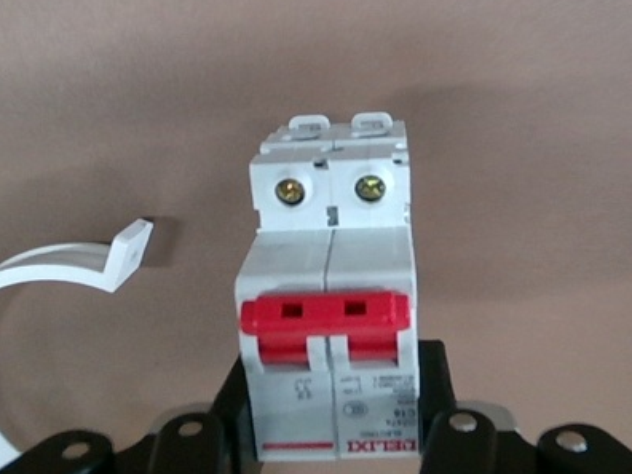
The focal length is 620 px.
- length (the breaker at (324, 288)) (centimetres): 9
